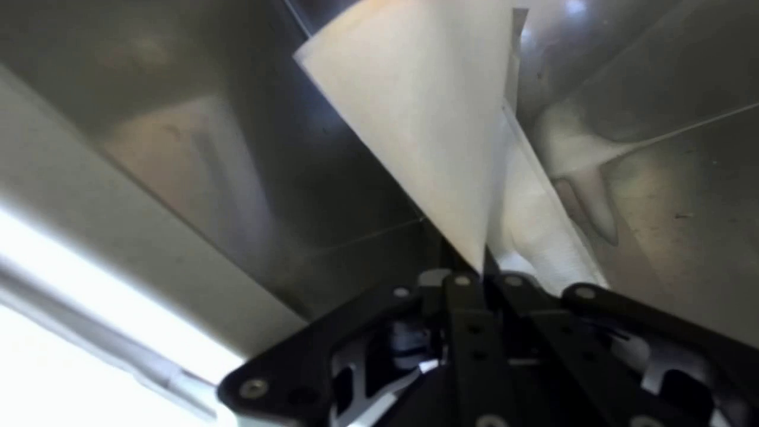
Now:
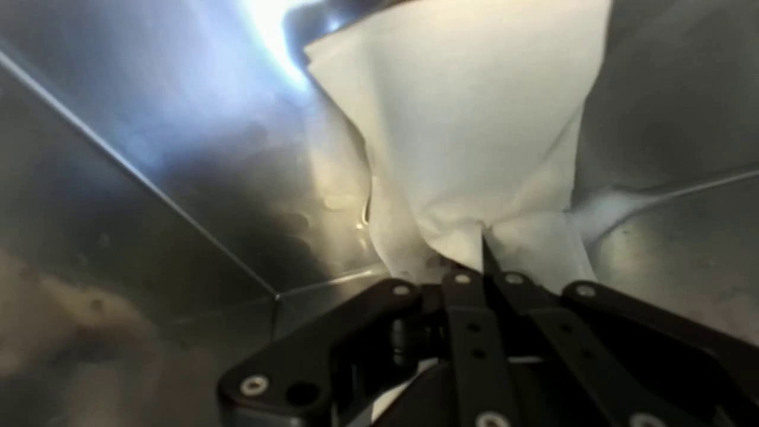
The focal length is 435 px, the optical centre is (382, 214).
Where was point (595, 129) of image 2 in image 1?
[633, 84]
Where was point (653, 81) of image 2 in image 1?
[665, 52]
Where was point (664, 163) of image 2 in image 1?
[680, 105]
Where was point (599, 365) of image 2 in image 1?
on the gripper
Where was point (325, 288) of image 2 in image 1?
hidden
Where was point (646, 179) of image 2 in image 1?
[670, 117]
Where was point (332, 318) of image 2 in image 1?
on the gripper
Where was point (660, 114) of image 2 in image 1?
[673, 72]
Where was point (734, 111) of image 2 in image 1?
[721, 67]
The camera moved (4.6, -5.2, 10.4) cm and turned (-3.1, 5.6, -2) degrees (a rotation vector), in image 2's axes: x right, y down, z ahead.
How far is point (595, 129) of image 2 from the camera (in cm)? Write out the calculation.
In image 1: (633, 84)
Lens distortion: small
With the camera's turn undone = (633, 84) rotated by (3.1, -5.6, 2) degrees = (587, 73)
Shift in y = 73 - 129 = -56 px
Pixels from centre = 73 - 214 = -141 px
Depth = (focal length × move down - pixels from centre × move ahead) / shift = (435 × (-5.2) - (-141) × 10.4) / (-56) = (-2262 - (-1466.4)) / (-56) = -795.6 / (-56) = 14.2 cm
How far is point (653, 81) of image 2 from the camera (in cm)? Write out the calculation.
In image 1: (665, 52)
Lens distortion: small
With the camera's turn undone = (665, 52) rotated by (3.1, -5.6, 2) degrees = (618, 44)
Shift in y = 44 - 81 = -37 px
Pixels from centre = 44 - 214 = -170 px
Depth = (focal length × move down - pixels from centre × move ahead) / shift = (435 × (-5.2) - (-170) × 10.4) / (-37) = (-2262 - (-1768)) / (-37) = -494 / (-37) = 13.4 cm
